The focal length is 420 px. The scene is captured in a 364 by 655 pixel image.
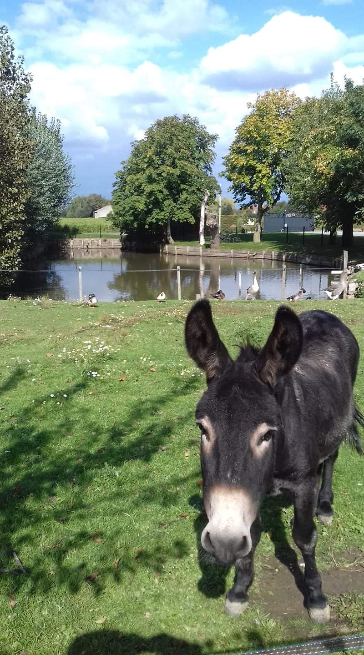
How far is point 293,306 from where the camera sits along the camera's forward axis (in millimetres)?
17156

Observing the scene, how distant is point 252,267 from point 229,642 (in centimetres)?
4320

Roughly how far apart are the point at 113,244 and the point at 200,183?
730 inches

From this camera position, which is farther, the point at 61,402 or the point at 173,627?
the point at 61,402

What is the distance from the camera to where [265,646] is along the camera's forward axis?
3453 mm

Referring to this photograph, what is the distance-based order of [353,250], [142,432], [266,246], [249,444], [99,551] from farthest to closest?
[266,246] → [353,250] → [142,432] → [99,551] → [249,444]

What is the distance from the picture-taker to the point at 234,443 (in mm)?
2648

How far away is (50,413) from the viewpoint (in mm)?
7508

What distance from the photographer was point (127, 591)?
3.98 metres

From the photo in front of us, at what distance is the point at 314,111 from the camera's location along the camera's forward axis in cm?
4453

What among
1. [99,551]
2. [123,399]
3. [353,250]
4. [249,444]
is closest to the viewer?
[249,444]

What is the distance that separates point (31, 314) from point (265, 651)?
16.1 m

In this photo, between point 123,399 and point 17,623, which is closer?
point 17,623

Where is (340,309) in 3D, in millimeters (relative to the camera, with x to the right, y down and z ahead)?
(5860, -649, 15734)

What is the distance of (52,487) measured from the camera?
5.45 metres

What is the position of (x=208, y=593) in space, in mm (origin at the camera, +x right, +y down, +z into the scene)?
(250, 2499, 3982)

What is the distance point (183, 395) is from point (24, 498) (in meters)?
3.75

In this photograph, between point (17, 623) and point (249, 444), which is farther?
point (17, 623)

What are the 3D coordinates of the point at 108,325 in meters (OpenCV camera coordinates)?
(-2.37, -0.07, 13.77)

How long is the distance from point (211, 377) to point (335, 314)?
41.8ft

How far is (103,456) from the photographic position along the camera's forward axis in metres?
6.18

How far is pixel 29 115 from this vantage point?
89.1ft

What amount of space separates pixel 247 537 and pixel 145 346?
349 inches
